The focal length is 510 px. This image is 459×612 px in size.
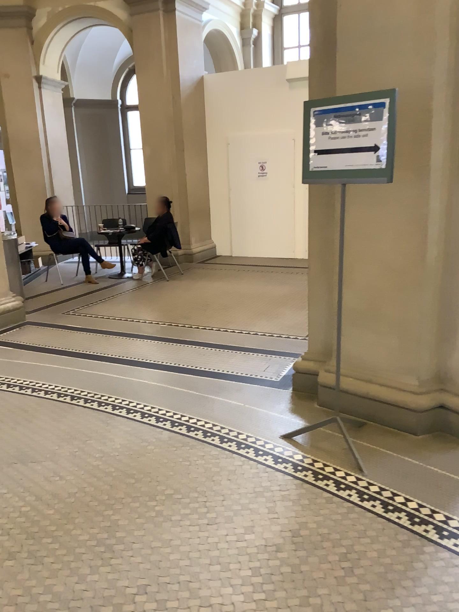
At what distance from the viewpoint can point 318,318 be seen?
340cm

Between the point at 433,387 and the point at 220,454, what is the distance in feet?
4.14

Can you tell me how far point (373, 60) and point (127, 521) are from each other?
8.49ft

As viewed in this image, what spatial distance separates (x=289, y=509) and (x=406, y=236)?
1.54 m

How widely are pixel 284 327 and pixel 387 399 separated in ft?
6.13

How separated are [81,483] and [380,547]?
4.76ft

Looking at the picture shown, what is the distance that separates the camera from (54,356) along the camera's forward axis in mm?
4477

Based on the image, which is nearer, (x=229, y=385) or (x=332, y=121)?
(x=332, y=121)

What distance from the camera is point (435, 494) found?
2365mm

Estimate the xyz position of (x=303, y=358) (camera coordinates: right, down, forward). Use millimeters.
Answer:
(514, 382, 3578)

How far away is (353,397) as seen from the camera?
10.3 ft

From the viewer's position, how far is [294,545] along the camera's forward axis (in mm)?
2084

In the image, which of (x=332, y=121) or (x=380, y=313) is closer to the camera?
(x=332, y=121)

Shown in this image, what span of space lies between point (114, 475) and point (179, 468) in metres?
0.33

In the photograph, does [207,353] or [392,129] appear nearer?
[392,129]

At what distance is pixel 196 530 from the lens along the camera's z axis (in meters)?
2.19

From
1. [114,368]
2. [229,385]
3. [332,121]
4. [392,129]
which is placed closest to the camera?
[392,129]

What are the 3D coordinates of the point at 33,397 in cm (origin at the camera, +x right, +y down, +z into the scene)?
(-141, 66, 365)

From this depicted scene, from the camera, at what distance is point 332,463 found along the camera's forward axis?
2.64 metres

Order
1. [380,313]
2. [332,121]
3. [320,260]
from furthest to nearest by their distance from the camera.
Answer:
[320,260], [380,313], [332,121]

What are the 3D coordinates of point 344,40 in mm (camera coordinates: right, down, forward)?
(627, -1451, 2807)

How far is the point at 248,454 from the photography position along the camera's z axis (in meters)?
2.76

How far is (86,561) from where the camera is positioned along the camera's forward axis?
6.70 feet
